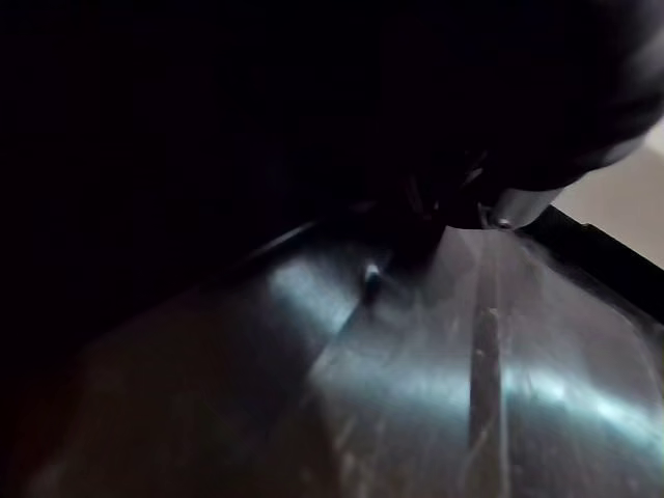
For this image, is the camera closer to the spot at pixel <459, 453> or not, when compared with the spot at pixel <486, 289>? Yes
depth check: the spot at pixel <125, 406> beyond the spot at pixel <620, 468>? No
What's the camera's distance to the spot at pixel <237, 449>? In mm, please. 74 millimetres
Depth of the spot at pixel <310, 388> from the viewer? In mm, please. 77 millimetres
the spot at pixel <253, 328> further than 60 millimetres from cam Yes
